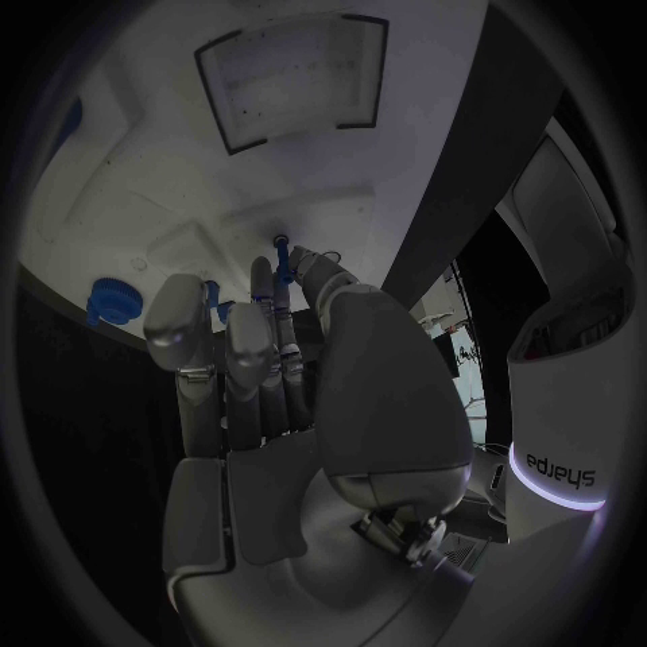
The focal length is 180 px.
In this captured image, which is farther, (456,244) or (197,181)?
(456,244)

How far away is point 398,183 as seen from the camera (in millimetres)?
110

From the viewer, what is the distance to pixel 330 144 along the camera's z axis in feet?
0.272

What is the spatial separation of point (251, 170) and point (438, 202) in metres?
0.154

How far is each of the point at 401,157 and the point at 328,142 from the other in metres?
0.049

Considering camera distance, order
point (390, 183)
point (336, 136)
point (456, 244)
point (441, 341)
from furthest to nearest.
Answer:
point (441, 341) > point (456, 244) > point (390, 183) > point (336, 136)

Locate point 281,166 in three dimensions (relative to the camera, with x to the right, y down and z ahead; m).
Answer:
(-0.022, -0.072, 0.089)

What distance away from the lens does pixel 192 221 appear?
0.326 ft

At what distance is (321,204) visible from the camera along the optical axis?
0.111m

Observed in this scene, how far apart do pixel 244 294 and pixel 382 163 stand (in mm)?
161

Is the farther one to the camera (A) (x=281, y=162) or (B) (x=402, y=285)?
(B) (x=402, y=285)

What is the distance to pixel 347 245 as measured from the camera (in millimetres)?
155

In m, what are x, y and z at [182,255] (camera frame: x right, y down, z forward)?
(-0.106, -0.042, 0.115)

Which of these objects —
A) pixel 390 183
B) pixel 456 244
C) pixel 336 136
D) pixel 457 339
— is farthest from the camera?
pixel 457 339

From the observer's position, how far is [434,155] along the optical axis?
9.0 cm

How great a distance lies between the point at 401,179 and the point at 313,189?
6.3cm

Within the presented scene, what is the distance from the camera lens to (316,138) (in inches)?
3.09

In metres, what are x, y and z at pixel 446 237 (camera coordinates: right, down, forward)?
(0.154, -0.082, 0.178)

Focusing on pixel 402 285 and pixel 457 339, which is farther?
pixel 457 339

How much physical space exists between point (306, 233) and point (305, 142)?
57 mm

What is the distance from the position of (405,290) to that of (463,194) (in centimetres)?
17.6

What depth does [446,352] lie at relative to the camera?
1.346 m

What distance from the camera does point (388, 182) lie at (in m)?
0.109
